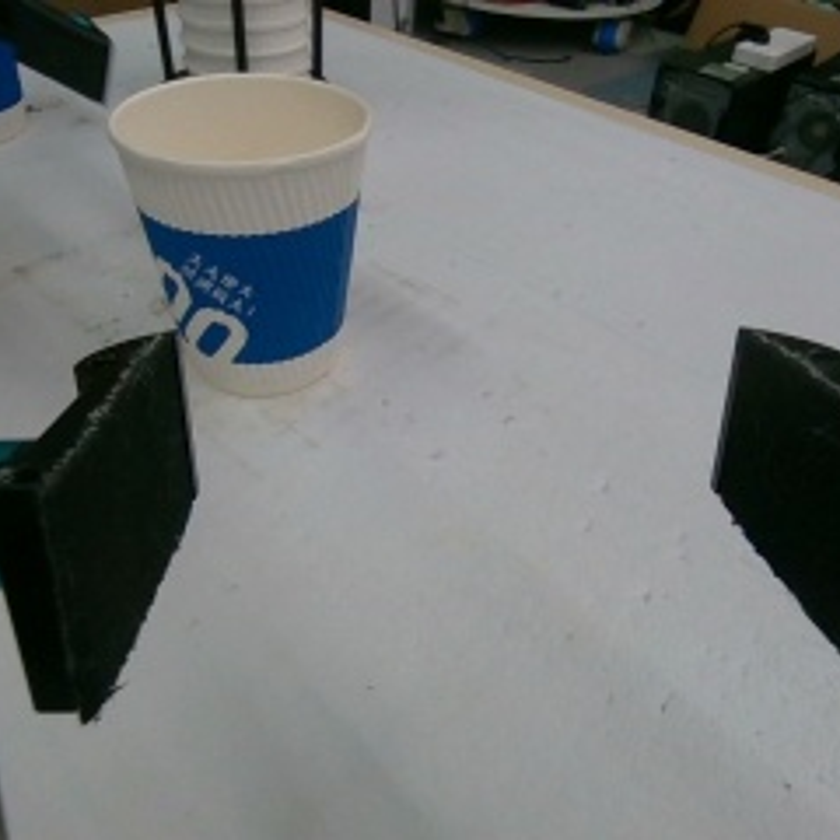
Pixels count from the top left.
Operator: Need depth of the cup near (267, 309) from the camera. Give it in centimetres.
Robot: Approx. 24.6 cm
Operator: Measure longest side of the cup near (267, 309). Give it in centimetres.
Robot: Approx. 11.0 cm
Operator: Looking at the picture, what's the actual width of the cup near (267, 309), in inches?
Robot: Approx. 2.5 in
